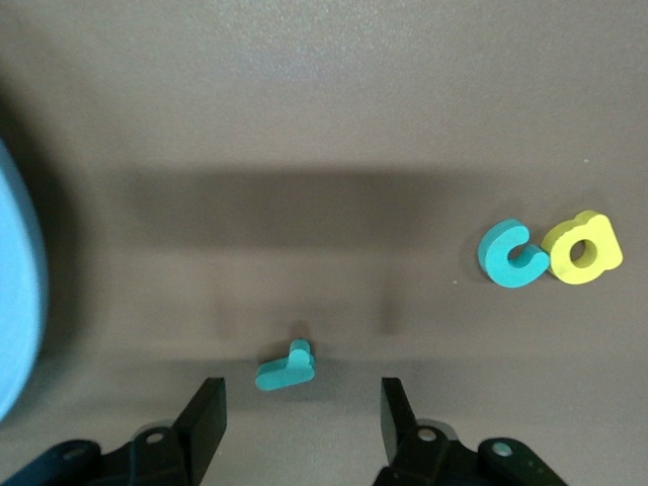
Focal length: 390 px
Q1. In the picture, does the yellow letter sit to the left or to the right of the jaws of the gripper?
A1. Right

Q2. Is the gripper to the right or left of the blue plate at (23,268) in the image?
A2. Right

Q3. For the gripper to avoid the yellow letter, is the correct image-space direction down or up?
A3. Down

Q4. Hey, if I want the gripper to keep clear of the blue plate at (23,268), should it head down or up in the picture?
A4. Down

